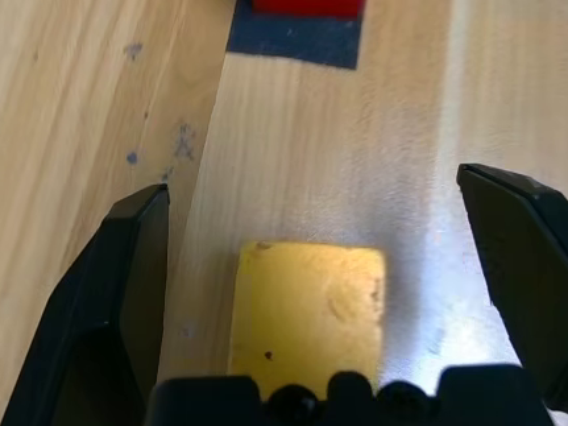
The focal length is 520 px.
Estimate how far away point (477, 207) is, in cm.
11.6
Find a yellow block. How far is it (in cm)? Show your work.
Pixel: (309, 300)
Edge pixels: (232, 317), (379, 325)
Size in pixels = √((379 - 232)² + (325 - 317)²) = 147 px
Actual size ≈ 3.8 cm
Depth = focal length · actual size / size in pixels = 520 · 3.8 / 147 = 13.4 cm
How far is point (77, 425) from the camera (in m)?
0.070
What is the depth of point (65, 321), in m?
0.078
